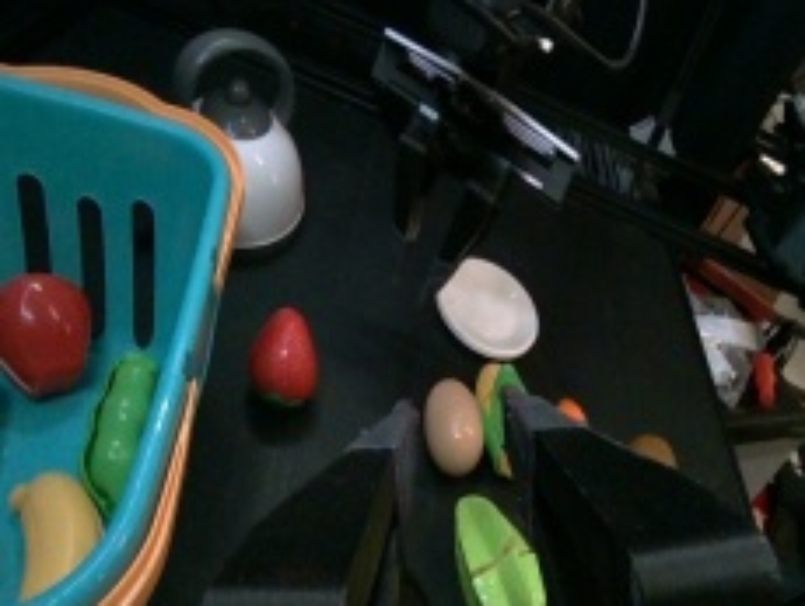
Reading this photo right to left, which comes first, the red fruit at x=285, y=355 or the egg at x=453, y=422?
the egg
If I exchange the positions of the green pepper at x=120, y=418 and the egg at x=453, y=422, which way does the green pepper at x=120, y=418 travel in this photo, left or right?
right
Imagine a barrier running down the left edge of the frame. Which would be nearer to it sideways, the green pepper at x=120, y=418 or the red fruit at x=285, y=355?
the green pepper
